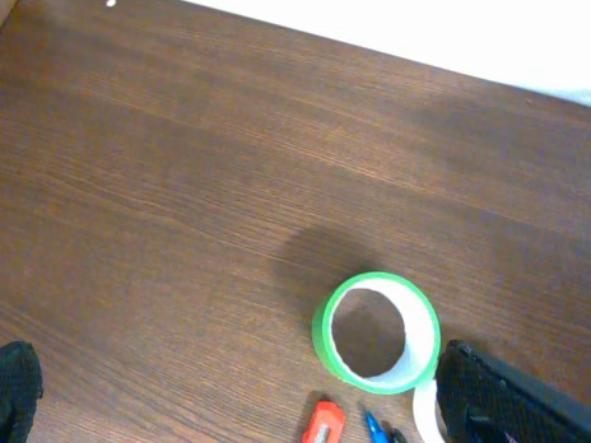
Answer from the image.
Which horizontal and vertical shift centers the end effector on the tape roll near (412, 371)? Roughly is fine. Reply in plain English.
Lining the jaws up with the tape roll near (412, 371) requires a translation of 132 millimetres right and 177 millimetres down.
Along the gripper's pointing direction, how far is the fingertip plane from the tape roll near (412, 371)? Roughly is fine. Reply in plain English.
The forward distance from the fingertips along the gripper's axis to the tape roll near (412, 371) is 162 millimetres.
